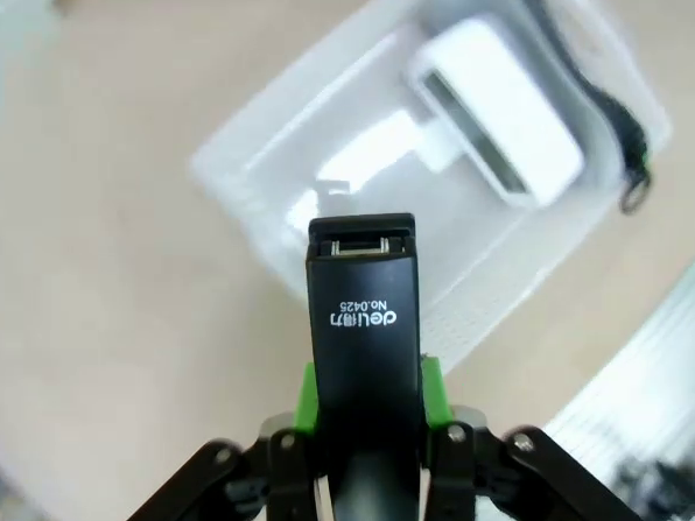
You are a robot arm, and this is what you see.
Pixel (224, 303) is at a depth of 33 centimeters.
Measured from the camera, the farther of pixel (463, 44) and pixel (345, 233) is pixel (463, 44).
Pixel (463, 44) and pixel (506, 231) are 15 centimeters apart.
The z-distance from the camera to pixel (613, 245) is 35 centimeters.
